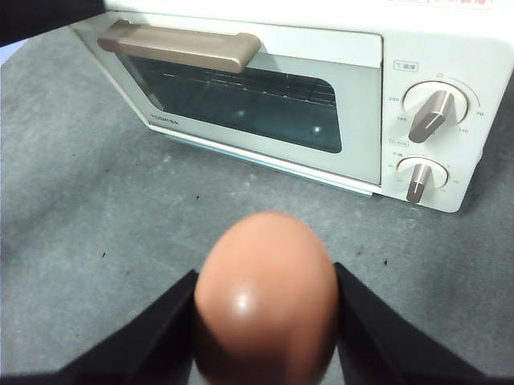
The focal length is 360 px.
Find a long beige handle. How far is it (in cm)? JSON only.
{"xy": [214, 51], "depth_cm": 23.5}
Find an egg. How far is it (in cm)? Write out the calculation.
Location: (267, 288)
Edge pixels: (194, 298), (337, 298)
Apparent size = 337 - 194 = 143 px
True size ~ 3.8 cm
Depth = focal length * true size / apparent size = 360 * 3.8 / 143 = 9.6 cm
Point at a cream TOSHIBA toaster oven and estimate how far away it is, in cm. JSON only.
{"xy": [370, 96], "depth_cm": 23.9}
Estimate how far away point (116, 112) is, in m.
0.54
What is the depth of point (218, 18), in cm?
23.9
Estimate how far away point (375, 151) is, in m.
0.29
